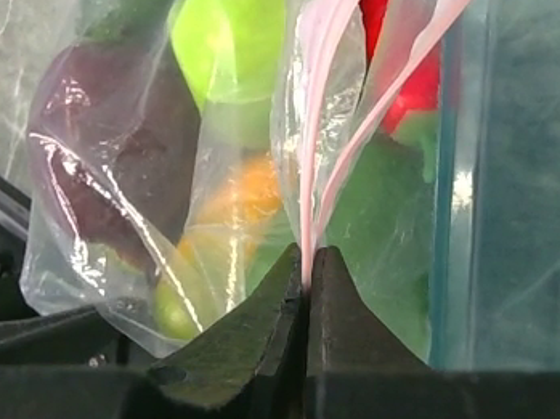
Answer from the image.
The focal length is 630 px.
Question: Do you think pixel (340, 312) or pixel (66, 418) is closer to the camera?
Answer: Pixel (66, 418).

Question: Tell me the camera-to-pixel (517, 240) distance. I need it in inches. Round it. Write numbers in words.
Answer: Ten inches.

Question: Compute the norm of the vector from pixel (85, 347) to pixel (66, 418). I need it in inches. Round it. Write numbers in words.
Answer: Ten inches.

